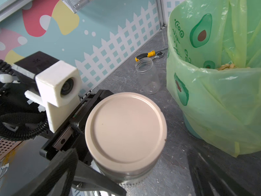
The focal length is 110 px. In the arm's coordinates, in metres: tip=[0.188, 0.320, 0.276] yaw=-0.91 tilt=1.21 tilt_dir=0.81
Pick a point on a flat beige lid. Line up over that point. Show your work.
Flat beige lid: pixel (125, 129)
Spot straight below the gripper: (130, 157)
Error right in the image ≈ -0.005 m
Error up in the image ≈ 0.024 m
Image right, in the arm's axes = (cos(yaw), sin(yaw)) = (cos(-0.91), sin(-0.91)) = (0.614, -0.790)
Image up, in the arm's axes = (-sin(yaw), cos(yaw)) = (0.790, 0.614)
Move = error right * image right + error up * image up = -0.005 * (0.614, -0.790) + 0.024 * (0.790, 0.614) = (0.016, 0.019) m
New position = tip + move = (0.188, 0.320) + (0.016, 0.019) = (0.204, 0.339) m
Distance to move = sqrt(0.016^2 + 0.019^2) = 0.025 m
Already lined up (within 0.02 m)? 0.025 >= 0.02, so no
